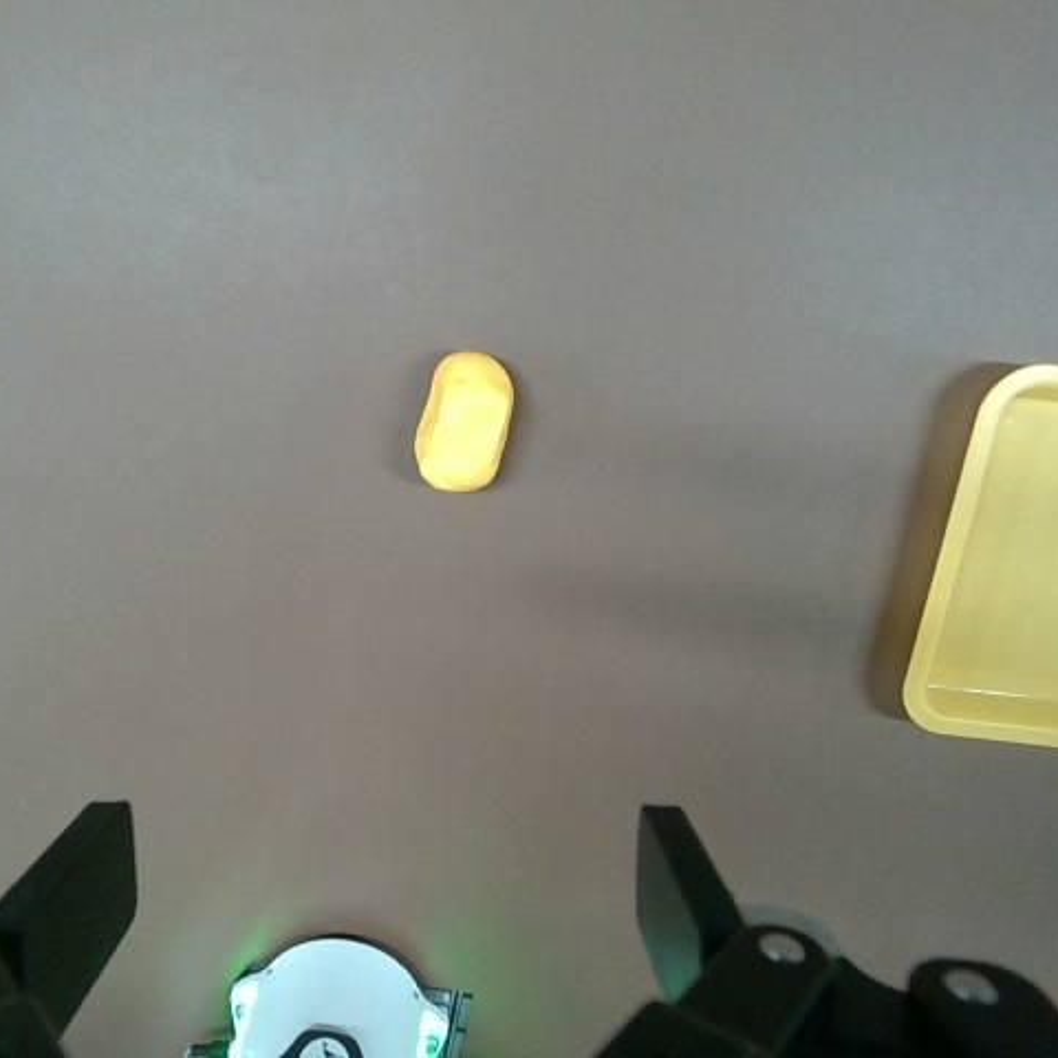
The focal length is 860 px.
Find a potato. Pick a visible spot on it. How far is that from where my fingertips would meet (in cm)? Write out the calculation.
Where the fingertips would meet: at (387, 861), depth ≈ 16.4 cm
Potato: at (463, 422), depth ≈ 55.0 cm
Forward = object depth - fingertip depth = 55.0 - 16.4 = 38.6 cm
Right of the fingertips ≈ 2.5 cm
Down from the fingertips ≈ -13.7 cm
Straight-line distance = √(forward² + right² + down²) = √(38.6² + 2.5² + (-13.7)²) = 41.0 cm
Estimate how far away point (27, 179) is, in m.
0.575
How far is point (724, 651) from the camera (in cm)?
62.0
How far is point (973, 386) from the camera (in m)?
0.559
